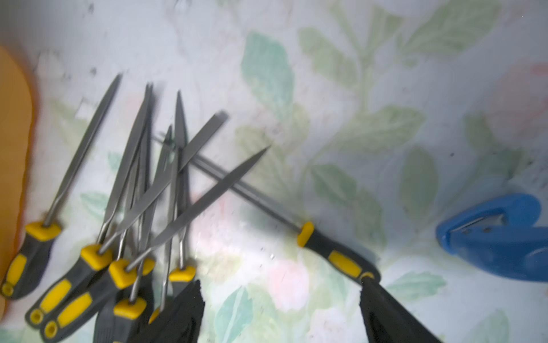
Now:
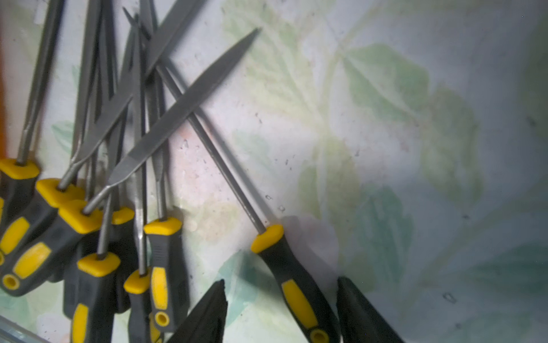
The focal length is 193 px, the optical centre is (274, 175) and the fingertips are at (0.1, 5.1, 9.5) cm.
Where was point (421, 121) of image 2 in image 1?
[354, 206]
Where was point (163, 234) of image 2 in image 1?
[185, 280]
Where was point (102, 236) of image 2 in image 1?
[134, 286]
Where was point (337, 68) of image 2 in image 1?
[307, 174]
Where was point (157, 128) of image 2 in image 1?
[195, 207]
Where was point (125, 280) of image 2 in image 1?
[148, 319]
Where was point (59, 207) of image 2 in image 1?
[106, 268]
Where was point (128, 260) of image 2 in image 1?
[149, 303]
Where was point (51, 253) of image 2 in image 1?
[92, 304]
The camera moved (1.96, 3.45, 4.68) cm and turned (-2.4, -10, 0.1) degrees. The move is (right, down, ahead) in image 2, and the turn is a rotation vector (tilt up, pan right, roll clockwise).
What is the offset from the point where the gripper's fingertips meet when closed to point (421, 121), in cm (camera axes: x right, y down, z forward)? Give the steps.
Same point in image 1: (354, 206)
Lens distortion: small, but non-square pixels can throw off triangulation
Estimated depth: about 7.6 cm
Right of the camera = (x - centre x) * depth / focal length = (421 - 274) * 7.6 / 193 = 5.8 cm
Down from the camera = (y - centre y) * depth / focal length = (121 - 175) * 7.6 / 193 = -2.1 cm
From the fingertips = (right, down, depth) - fingertips = (5.8, -2.1, 7.6) - (0.1, 5.1, 9.5) = (5.7, -7.2, -1.9) cm
Between the fingers? no
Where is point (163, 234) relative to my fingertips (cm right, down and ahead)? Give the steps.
Same point in image 1: (185, 280)
Lens distortion: small
Without the rotation = (185, 280) rotated by (2.4, 10, -0.1) degrees = (225, 264)
Shift in x = 225 - 163 = 62 px
Pixels from centre = 225 - 274 = -49 px
Depth = (focal length * move right - pixels from centre * move ahead) / shift = (193 * 1.96 - (-49) * 4.68) / 62 = (378.28 - (-229.32)) / 62 = 607.6 / 62 = 9.8 cm
Right of the camera: about -5.7 cm
Down from the camera: about 2.8 cm
From the fingertips = (right, down, depth) - fingertips = (-5.7, 2.8, 9.8) - (0.1, 5.1, 9.5) = (-5.8, -2.3, 0.3) cm
Between the fingers? no
